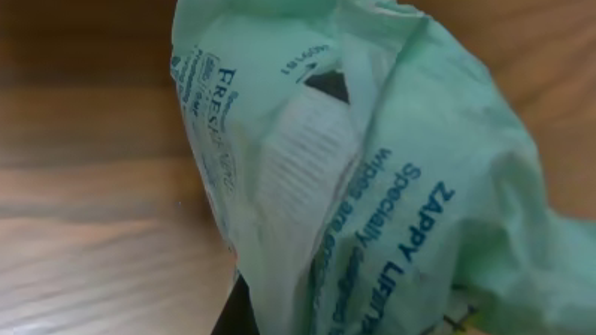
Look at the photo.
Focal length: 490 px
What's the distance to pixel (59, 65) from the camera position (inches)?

6 in

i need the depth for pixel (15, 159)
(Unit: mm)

147 mm

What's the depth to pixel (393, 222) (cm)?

6 cm

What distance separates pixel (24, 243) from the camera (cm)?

15 cm

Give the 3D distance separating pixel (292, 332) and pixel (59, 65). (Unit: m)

0.12 m

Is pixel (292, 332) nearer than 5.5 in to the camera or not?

yes

